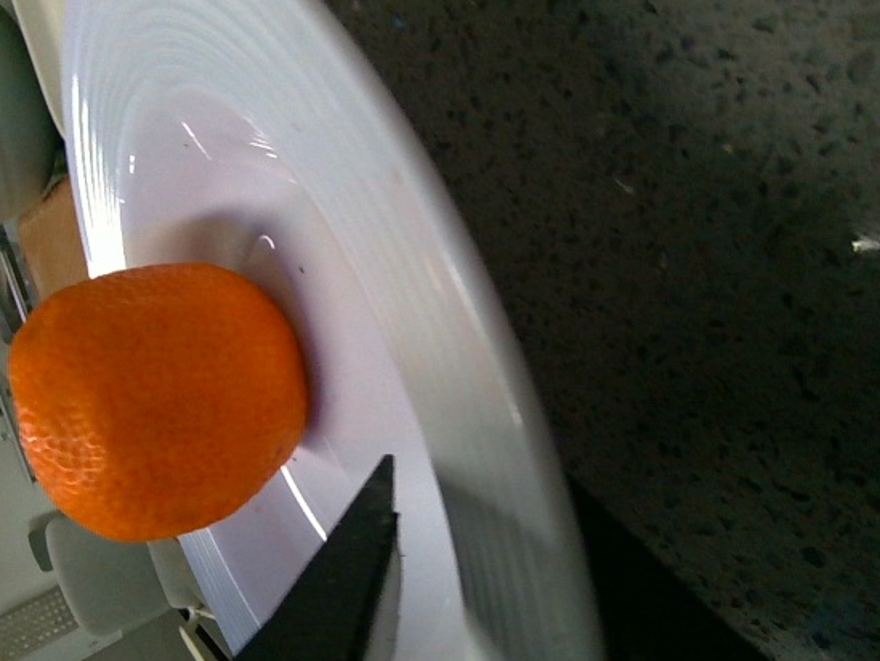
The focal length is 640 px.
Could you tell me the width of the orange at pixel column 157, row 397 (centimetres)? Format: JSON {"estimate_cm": 6.2}
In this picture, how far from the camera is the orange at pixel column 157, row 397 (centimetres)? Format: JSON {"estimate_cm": 13.1}
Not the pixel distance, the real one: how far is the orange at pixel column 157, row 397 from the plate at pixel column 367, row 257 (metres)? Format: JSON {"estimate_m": 0.079}
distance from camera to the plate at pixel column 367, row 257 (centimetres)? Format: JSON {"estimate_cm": 7.1}
